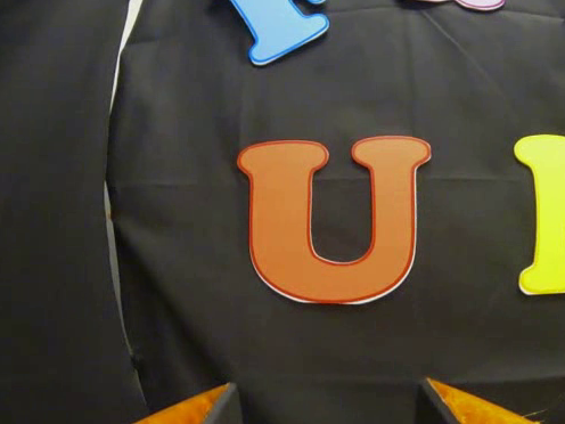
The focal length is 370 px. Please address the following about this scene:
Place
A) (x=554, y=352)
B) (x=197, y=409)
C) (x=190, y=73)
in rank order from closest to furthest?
(x=197, y=409), (x=554, y=352), (x=190, y=73)

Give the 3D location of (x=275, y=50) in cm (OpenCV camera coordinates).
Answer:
(-2.3, -32.3, 58.7)

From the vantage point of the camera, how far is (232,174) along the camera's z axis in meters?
0.59

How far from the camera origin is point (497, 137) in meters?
0.47

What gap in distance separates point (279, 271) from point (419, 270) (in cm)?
21.2

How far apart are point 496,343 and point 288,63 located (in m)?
0.62

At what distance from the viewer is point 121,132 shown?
0.63 metres

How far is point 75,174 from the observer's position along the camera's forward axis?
22.02 inches

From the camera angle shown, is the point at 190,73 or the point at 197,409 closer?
the point at 197,409

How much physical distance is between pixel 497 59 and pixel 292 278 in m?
0.53

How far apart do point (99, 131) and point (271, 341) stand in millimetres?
516

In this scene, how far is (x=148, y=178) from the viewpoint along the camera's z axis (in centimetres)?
61.6

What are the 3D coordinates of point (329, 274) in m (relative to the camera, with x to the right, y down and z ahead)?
(0.069, 0.105, 0.529)

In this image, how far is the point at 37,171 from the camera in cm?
50.0

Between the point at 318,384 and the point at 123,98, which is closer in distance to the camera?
the point at 318,384

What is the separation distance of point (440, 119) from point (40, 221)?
0.66 metres

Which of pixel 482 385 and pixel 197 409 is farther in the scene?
pixel 482 385

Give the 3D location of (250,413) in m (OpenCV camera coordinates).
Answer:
(-0.070, 0.394, 0.546)

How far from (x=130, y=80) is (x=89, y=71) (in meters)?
0.09

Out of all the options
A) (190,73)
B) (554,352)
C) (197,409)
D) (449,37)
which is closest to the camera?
(197,409)

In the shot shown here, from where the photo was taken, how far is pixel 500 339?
443 mm

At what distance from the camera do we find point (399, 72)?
526 millimetres

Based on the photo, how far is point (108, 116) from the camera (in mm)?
612
